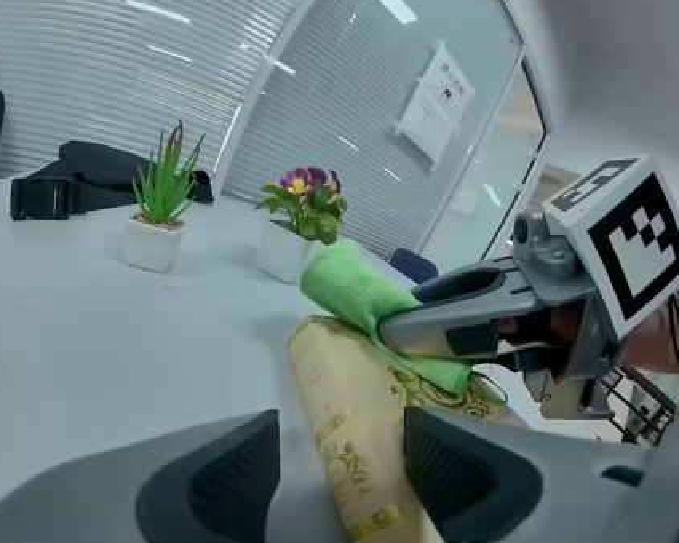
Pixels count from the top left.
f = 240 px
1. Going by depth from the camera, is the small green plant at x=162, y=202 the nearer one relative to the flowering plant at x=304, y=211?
Yes
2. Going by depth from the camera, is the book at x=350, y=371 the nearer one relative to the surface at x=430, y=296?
Yes
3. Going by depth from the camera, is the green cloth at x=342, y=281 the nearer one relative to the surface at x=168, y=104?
Yes
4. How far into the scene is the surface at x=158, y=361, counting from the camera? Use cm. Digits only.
12.0
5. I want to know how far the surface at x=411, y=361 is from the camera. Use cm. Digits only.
15.2
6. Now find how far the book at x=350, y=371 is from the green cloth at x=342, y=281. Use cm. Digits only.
6.0
